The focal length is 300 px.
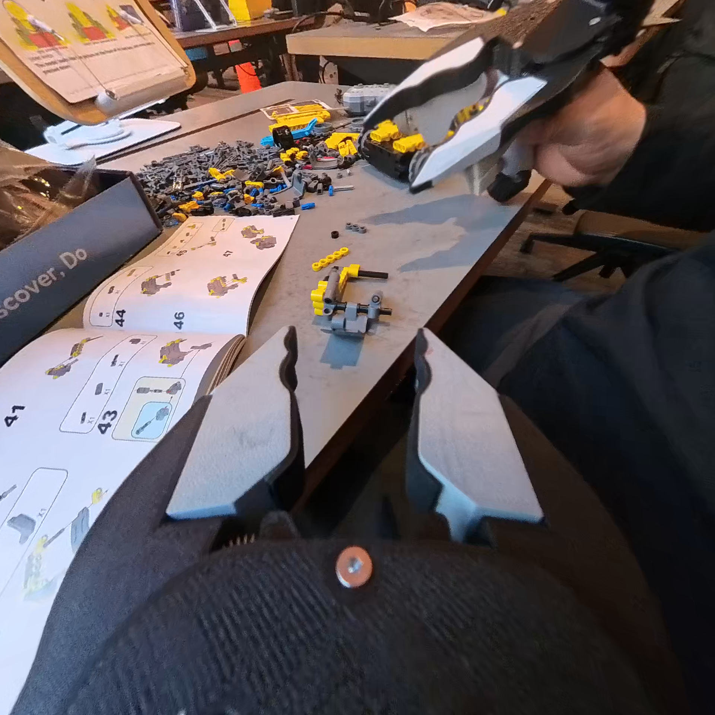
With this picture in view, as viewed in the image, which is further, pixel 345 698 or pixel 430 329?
pixel 430 329

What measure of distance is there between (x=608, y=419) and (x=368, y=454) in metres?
0.126

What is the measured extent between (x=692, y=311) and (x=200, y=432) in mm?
212

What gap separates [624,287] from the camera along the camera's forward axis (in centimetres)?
19.2

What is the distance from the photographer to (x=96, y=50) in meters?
0.423

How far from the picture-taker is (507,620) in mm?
44

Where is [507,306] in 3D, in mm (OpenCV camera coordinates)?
(170, -58, 341)

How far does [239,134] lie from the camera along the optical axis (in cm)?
52.8

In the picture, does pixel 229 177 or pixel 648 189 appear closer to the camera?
pixel 648 189

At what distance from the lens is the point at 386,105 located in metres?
0.247

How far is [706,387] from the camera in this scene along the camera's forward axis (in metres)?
0.121

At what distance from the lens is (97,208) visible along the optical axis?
248 millimetres

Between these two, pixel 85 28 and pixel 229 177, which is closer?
pixel 229 177

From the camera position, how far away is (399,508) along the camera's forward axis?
19.5 cm

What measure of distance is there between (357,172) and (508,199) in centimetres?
19.6

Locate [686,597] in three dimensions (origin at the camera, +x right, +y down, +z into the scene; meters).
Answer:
(0.116, 0.085, 0.106)

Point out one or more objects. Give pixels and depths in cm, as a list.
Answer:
- open instruction booklet (186, 278): 23.8 cm
- short yellow beam (330, 258): 26.7 cm
- dark blue box (69, 251): 23.4 cm

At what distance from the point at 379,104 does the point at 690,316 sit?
0.257m
